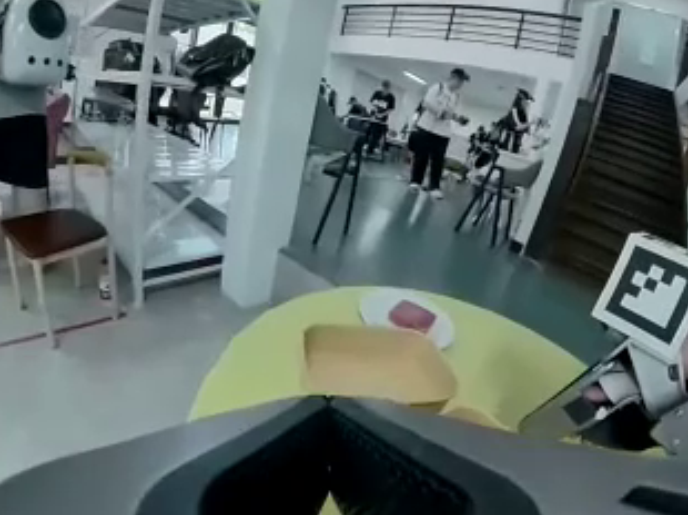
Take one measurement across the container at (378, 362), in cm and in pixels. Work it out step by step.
Physical size ≈ 17.1 cm
Edges: (305, 355), (450, 372)
Size in the image = √((450 - 305)² + (372 - 355)²) = 146 px
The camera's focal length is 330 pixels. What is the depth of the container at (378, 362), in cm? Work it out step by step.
Depth = focal length · physical size / size in the image = 330 · 17.1 / 146 = 38.7 cm
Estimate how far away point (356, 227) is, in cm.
219.8
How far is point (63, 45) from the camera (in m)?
1.054
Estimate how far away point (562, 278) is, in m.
2.145
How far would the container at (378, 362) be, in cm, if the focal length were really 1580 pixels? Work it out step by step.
Depth = focal length · physical size / size in the image = 1580 · 17.1 / 146 = 185.1 cm
